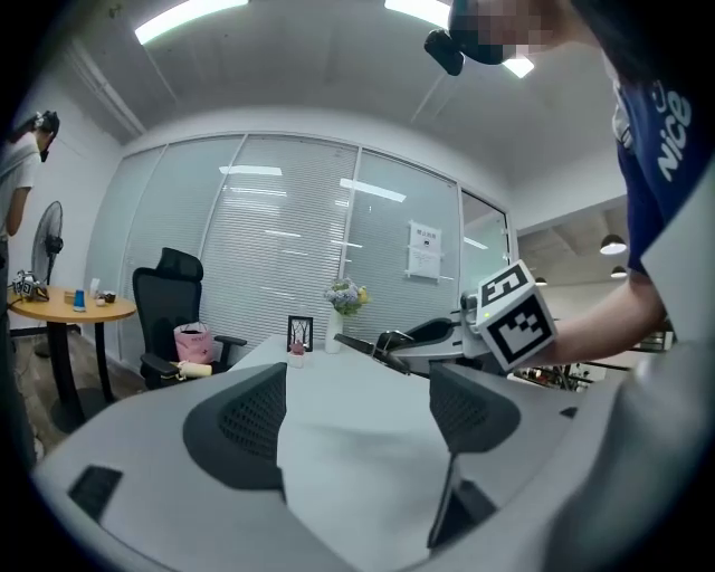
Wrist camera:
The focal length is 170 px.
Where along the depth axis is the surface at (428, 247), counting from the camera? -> 1386 mm.
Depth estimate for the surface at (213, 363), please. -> 877 mm.
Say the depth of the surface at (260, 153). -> 1112 mm.
